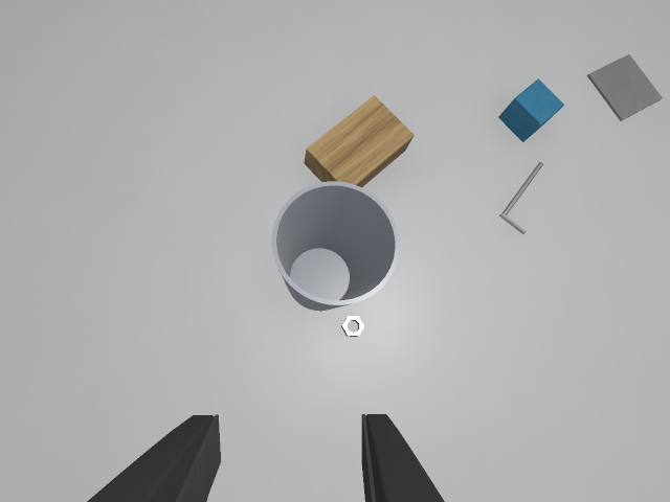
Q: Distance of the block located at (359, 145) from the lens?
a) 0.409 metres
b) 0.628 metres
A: a
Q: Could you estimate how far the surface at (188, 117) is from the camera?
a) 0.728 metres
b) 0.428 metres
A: b
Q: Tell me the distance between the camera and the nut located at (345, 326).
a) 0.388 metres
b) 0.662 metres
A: a
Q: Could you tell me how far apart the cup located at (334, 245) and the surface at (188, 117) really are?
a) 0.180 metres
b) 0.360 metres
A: a
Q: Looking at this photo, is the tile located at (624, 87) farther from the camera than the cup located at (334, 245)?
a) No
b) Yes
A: b
